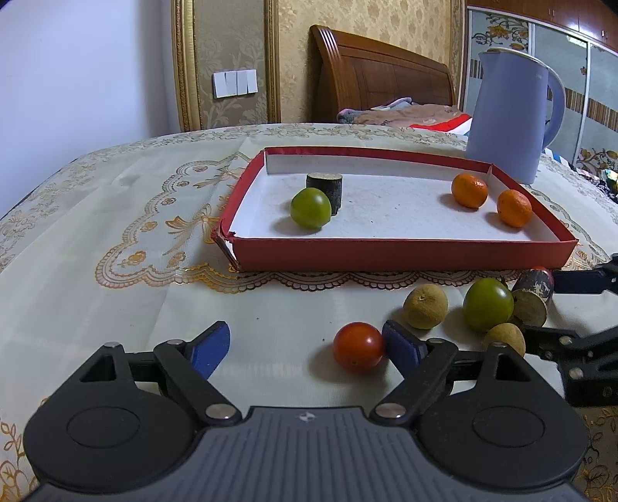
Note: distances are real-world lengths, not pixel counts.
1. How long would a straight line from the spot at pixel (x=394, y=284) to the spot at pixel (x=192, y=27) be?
36.2 inches.
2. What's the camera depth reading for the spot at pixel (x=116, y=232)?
9.8 inches.
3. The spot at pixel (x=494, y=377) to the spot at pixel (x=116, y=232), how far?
12.3 inches.
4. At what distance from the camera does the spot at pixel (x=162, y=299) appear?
7.1 inches.
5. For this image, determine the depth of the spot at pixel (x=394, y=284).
7.6 inches.
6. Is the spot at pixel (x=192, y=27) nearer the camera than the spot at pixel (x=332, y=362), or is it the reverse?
The spot at pixel (x=332, y=362).
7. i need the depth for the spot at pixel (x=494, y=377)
2.7 inches.
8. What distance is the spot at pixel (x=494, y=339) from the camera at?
5.2 inches.
